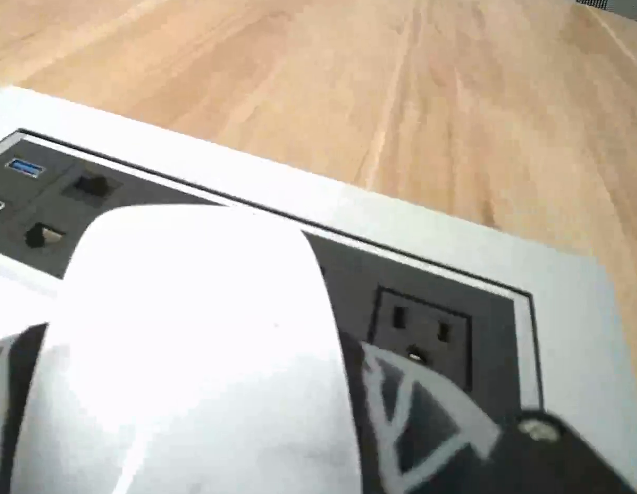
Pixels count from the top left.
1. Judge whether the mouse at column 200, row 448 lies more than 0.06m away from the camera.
Yes
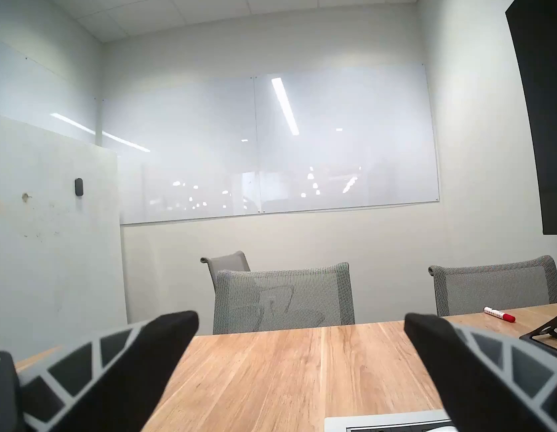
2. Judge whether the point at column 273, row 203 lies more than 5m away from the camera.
No
